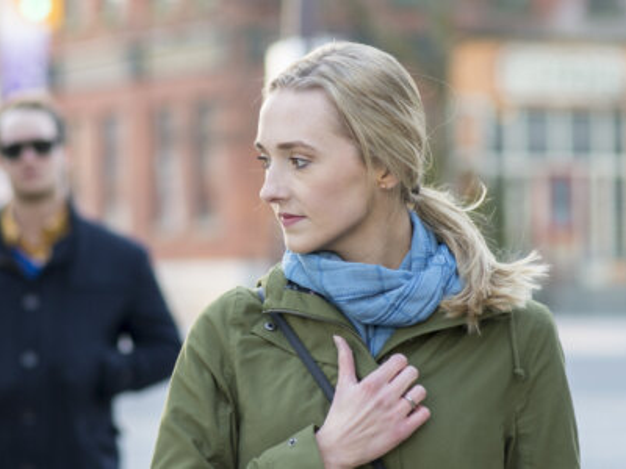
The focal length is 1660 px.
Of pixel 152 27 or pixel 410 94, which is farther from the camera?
pixel 152 27

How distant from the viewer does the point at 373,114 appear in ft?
8.96

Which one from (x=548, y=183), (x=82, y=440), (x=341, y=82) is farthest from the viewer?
(x=548, y=183)

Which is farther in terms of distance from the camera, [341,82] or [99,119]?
[99,119]

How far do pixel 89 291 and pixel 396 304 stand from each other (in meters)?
2.61

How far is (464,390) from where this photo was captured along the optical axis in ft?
9.00

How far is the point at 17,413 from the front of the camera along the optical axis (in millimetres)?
4966

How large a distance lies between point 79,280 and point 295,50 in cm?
792

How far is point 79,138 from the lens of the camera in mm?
38249

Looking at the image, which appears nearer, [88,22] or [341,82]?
[341,82]

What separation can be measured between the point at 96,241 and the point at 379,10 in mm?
30208

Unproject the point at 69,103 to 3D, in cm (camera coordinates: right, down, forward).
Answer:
(-573, -308, 3889)

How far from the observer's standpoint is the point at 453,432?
8.92 feet

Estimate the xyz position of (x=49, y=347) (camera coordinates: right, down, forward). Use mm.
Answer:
(-805, 347, 5037)

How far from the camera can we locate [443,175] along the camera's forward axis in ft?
70.5

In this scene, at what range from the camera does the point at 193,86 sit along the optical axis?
34731 mm

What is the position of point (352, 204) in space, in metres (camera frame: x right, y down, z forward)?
(0.07, -0.05, 2.78)

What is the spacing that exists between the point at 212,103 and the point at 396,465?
31.8 metres

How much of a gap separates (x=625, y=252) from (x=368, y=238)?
111 ft

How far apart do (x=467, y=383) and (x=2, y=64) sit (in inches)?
593

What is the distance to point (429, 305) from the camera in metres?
2.73

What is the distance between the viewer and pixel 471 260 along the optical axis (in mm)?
2847

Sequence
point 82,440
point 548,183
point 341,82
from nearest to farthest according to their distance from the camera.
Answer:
point 341,82, point 82,440, point 548,183
